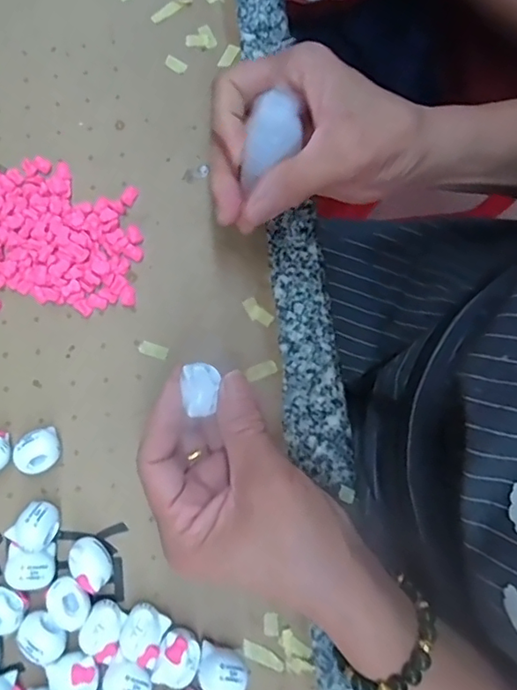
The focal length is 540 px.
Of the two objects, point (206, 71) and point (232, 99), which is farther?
point (206, 71)

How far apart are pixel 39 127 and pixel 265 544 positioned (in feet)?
0.898

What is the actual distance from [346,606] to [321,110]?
219 mm

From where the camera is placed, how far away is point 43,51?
31.8cm

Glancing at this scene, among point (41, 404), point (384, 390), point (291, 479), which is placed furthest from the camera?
point (384, 390)

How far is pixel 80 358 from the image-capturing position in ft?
1.010

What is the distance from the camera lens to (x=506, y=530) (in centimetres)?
26.6

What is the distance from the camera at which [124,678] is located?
280mm

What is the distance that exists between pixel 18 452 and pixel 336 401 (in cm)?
18.3

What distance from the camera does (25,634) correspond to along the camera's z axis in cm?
27.6

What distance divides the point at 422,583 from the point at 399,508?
0.046 metres

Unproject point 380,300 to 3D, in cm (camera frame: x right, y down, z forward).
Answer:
(9.2, -3.8, 43.7)

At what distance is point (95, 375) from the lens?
1.009 ft

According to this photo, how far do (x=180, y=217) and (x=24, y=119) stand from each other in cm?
12.2

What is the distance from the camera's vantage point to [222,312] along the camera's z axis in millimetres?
318

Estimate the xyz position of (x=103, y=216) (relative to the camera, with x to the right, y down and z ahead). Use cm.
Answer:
(-9.4, -7.9, 30.8)

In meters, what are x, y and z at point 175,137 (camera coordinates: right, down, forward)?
(-0.053, -0.131, 0.321)

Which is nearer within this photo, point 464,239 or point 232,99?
point 232,99

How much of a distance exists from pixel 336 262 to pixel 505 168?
0.482 ft

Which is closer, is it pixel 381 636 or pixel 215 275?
pixel 381 636

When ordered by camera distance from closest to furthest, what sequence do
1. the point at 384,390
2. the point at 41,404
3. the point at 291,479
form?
the point at 291,479
the point at 41,404
the point at 384,390

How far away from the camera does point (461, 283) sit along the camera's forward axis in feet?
1.421

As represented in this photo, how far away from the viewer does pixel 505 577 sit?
0.264 meters
